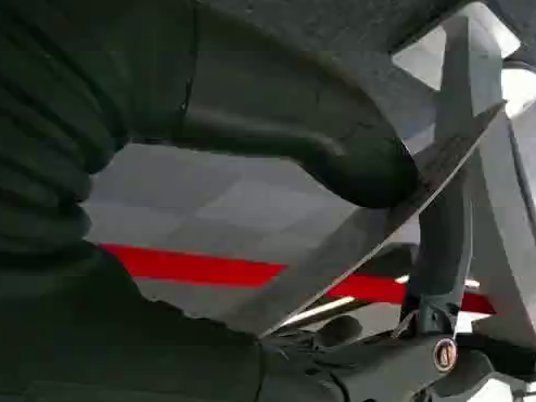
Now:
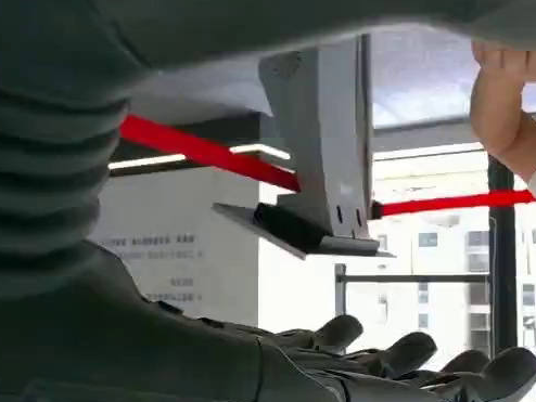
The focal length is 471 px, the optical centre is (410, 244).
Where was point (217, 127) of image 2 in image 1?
[372, 265]
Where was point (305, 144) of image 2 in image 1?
[492, 262]
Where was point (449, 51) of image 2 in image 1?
out of view
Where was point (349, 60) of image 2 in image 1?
[508, 169]
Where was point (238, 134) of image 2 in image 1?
[391, 267]
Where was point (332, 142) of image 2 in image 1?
[516, 254]
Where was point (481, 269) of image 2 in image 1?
out of view
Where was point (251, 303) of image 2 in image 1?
out of view
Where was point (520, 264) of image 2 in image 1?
out of view
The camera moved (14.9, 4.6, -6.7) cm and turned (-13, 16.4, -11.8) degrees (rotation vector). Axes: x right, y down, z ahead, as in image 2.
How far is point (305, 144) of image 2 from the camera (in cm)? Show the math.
Match in image 1: (492, 262)
Lens distortion: small
Corrected for the turn = (492, 262) rotated by (13, -16.4, 11.8) degrees = (362, 157)
Disparity in x = 362 − 305 = 57 px
Pixels from centre = 362 − 410 = -48 px
Depth = (focal length × move right − pixels from centre × move ahead) ÷ disparity = (471 × 14.9 − (-48) × (-6.7)) ÷ 57 = (7017.9 − 321.6) ÷ 57 = 6696.3 ÷ 57 = 117.5 cm
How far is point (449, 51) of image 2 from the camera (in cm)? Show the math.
Match in image 1: out of view, so can't triangulate
Estimated depth ≈ 222.8 cm
